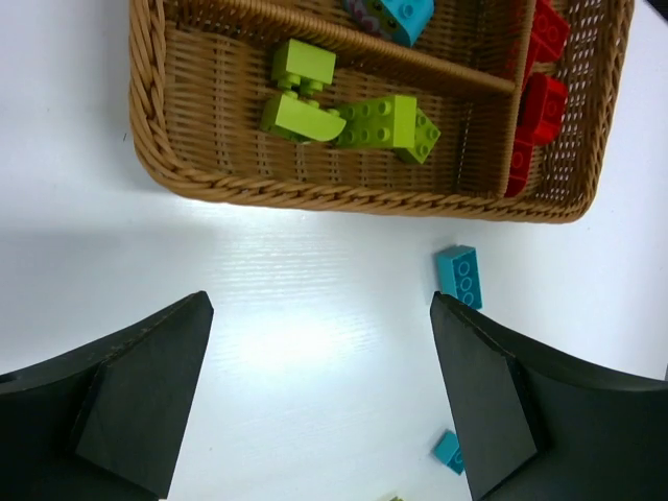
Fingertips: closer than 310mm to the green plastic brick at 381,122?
Yes
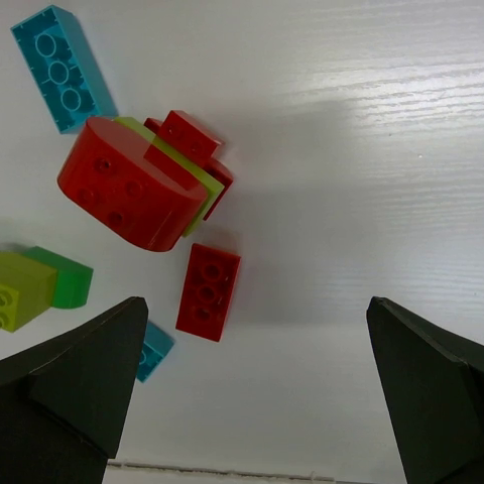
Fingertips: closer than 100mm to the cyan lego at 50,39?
No
